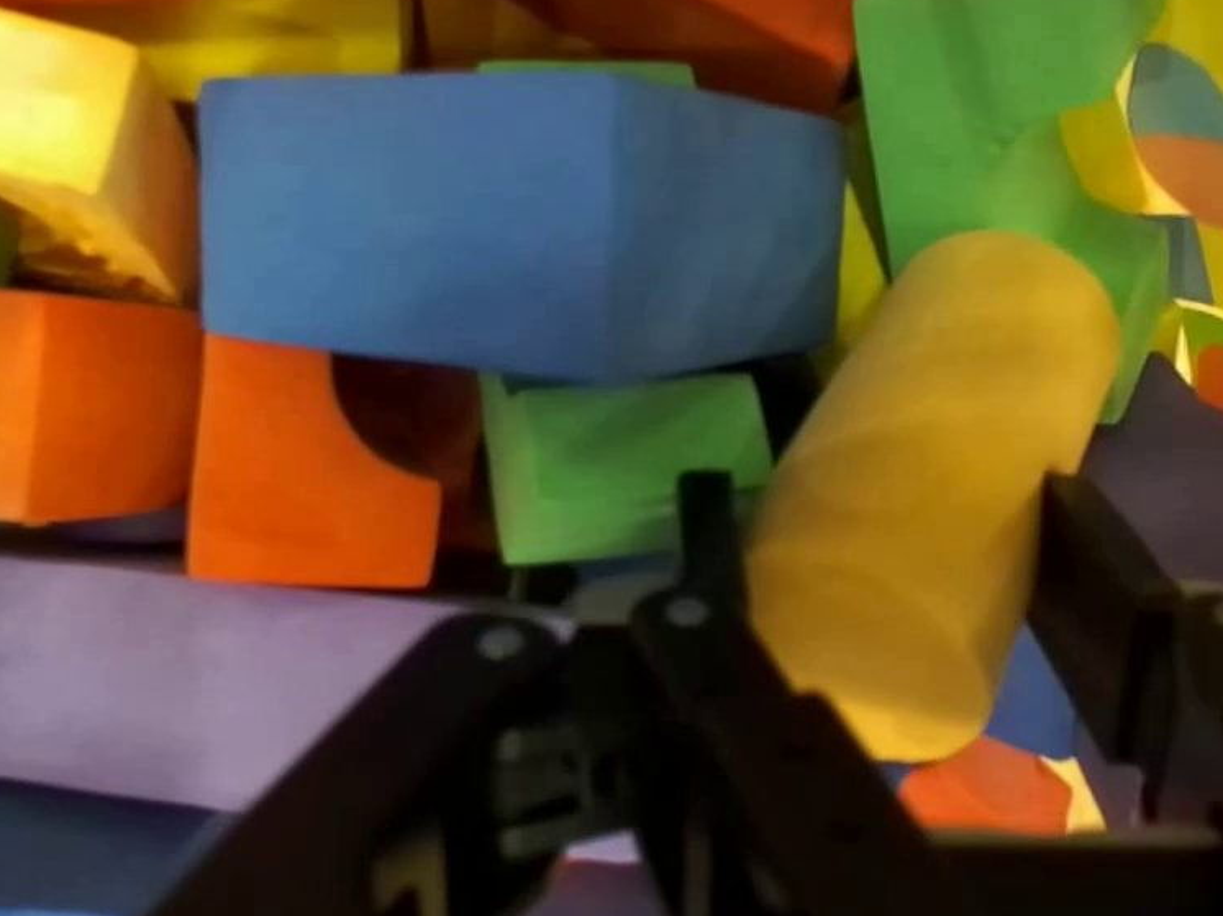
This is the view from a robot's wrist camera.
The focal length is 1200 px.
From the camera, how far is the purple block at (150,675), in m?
Looks like 0.204 m.
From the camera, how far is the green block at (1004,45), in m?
Looks like 0.180 m.
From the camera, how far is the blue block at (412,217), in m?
Looks like 0.163 m.
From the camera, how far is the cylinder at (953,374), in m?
Looks like 0.168 m.
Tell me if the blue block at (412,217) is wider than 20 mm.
Yes.
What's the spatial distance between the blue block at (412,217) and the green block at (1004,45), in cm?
It's about 9.1 cm.
